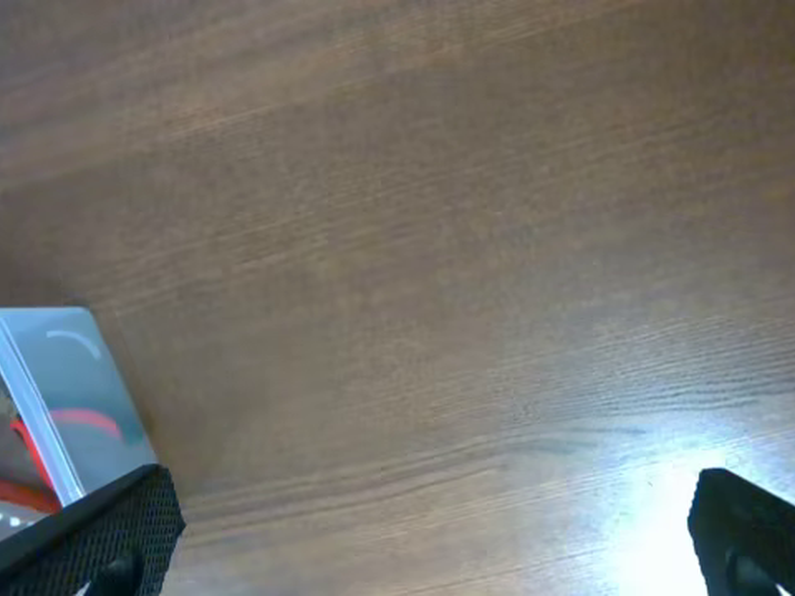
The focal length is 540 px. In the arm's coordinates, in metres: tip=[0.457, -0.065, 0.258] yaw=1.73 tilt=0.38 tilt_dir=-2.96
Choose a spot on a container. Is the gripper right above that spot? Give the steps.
Container: pixel (12, 374)
Spot straight below the gripper: (434, 328)
Error right in the image ≈ -0.213 m
Error up in the image ≈ -0.016 m
Image right, in the arm's axes = (cos(yaw), sin(yaw)) = (cos(1.73), sin(1.73)) = (-0.159, 0.987)
Image up, in the arm's axes = (-sin(yaw), cos(yaw)) = (-0.987, -0.159)
Move = error right · image right + error up · image up = -0.213 · (-0.159, 0.987) + (-0.016) · (-0.987, -0.159) = (0.050, -0.208) m
Target = tip + move = (0.457, -0.065) + (0.050, -0.208) = (0.507, -0.273) m
Distance to move = √(0.050² + (-0.208)²) = 0.214 m
Lined up (within 0.02 m)? 0.214 ≥ 0.02, so no
